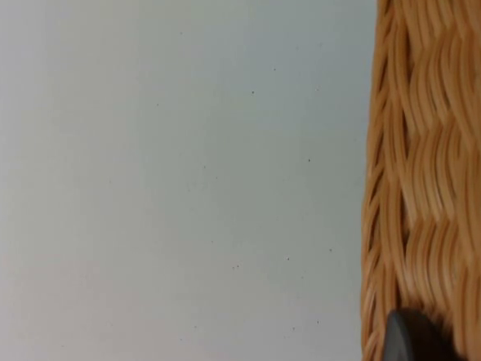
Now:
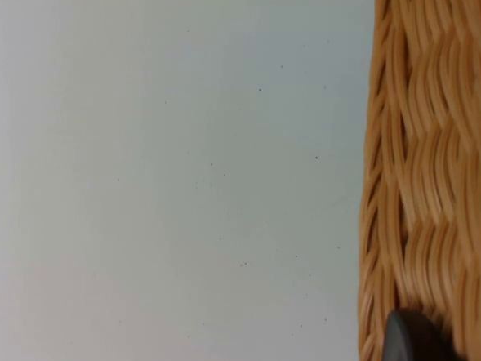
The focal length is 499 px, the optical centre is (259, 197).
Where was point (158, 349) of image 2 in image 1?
[151, 353]
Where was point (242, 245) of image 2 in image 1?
[235, 248]
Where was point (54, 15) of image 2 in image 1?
[48, 18]
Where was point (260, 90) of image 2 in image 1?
[253, 94]
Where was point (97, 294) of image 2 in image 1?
[90, 297]
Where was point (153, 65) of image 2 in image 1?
[146, 69]
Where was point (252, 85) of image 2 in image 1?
[246, 89]
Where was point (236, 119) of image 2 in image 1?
[229, 123]
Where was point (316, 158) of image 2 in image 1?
[309, 161]
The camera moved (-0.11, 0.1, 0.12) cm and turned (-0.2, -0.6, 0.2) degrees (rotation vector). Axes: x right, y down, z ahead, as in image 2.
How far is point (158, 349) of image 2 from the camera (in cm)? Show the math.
Same point in image 1: (151, 353)
Lens distortion: small
With the camera's turn undone = (151, 353) rotated by (0.2, 0.6, -0.2) degrees = (157, 351)
Parallax in y = 351 - 349 = 2 px, too small to triangulate
Depth by eye ~ 27.2 cm
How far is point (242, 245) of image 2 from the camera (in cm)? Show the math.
Same point in image 1: (235, 248)
Lens distortion: small
With the camera's turn undone = (235, 248) rotated by (0.2, 0.6, -0.2) degrees = (240, 246)
Parallax in x = 240 - 242 = -2 px, too small to triangulate
Depth by eye ~ 29.2 cm
